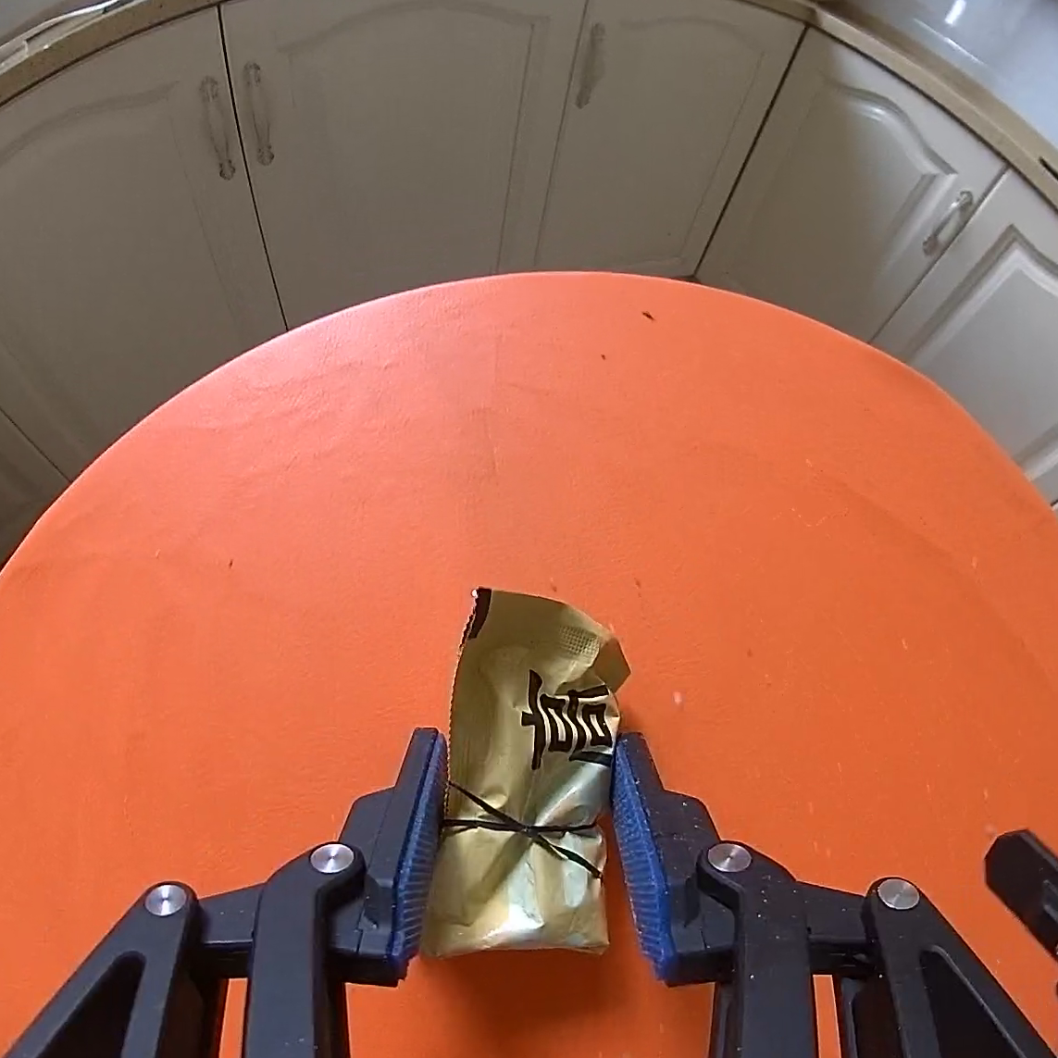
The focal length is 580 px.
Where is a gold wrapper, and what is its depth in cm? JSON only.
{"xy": [535, 717], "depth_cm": 10.4}
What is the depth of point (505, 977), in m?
0.098
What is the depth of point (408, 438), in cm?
13.1
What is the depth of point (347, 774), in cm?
10.6
